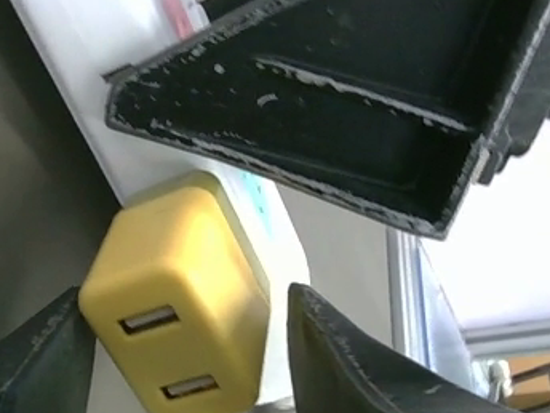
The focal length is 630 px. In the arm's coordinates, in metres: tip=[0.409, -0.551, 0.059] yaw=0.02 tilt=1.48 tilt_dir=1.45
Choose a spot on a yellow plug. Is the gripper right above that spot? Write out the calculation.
Yellow plug: at (176, 314)
Going straight down, the gripper lands at: (188, 297)
Gap right in the image ≈ -0.020 m
Gap up in the image ≈ -0.014 m
Image right, in the arm's axes = (cos(yaw), sin(yaw)) = (cos(0.02), sin(0.02)) = (1.000, 0.020)
Image up, in the arm's axes = (-sin(yaw), cos(yaw)) = (-0.020, 1.000)
Move = gap right × image right + gap up × image up = -0.020 × (1.000, 0.020) + (-0.014) × (-0.020, 1.000) = (-0.020, -0.014) m
New position = tip + move = (0.409, -0.551) + (-0.020, -0.014) = (0.389, -0.565) m
Length of the move = √((-0.020)² + (-0.014)²) = 0.024 m
Lined up (within 0.02 m)? 0.024 ≥ 0.02, so no
